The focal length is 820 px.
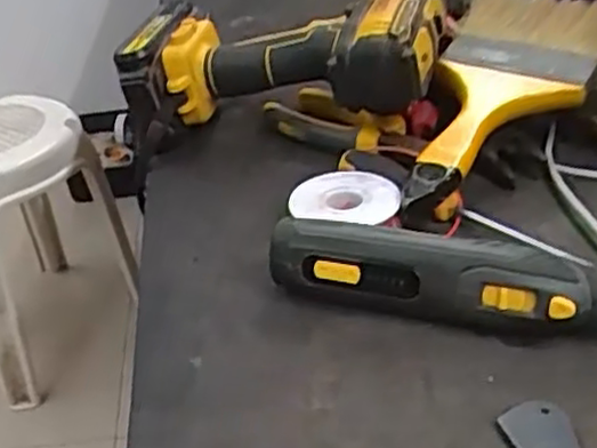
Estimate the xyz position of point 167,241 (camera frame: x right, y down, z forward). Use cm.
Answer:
(-7.8, 1.1, 48.4)

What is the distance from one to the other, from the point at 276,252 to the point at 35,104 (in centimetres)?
121.2

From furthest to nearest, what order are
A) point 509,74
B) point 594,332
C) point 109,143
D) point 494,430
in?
point 109,143 > point 509,74 > point 594,332 > point 494,430

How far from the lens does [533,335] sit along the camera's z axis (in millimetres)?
379

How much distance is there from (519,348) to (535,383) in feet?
0.09

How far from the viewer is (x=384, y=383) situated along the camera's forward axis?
36.4cm

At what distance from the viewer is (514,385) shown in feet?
1.17

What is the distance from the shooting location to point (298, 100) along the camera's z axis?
0.60 metres

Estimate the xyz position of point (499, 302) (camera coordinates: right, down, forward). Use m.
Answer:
(0.091, 0.036, 0.373)

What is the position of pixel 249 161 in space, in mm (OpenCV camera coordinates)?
(-34, -43, 570)

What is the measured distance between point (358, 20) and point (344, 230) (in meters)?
0.20

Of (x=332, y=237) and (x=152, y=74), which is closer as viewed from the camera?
(x=332, y=237)

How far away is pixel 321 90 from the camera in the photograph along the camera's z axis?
59.7cm

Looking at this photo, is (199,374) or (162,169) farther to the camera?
(162,169)

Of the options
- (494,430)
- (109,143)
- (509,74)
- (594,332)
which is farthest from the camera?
(109,143)

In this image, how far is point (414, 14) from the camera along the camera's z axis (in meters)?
0.54

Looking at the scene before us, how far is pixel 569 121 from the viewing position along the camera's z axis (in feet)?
1.82

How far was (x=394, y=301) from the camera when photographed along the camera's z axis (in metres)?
0.40

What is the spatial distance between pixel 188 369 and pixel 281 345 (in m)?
0.05

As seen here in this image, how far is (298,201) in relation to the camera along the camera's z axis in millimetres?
470

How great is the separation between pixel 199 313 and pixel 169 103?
0.19 m

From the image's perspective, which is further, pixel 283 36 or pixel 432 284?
pixel 283 36

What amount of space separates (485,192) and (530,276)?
5.96 inches
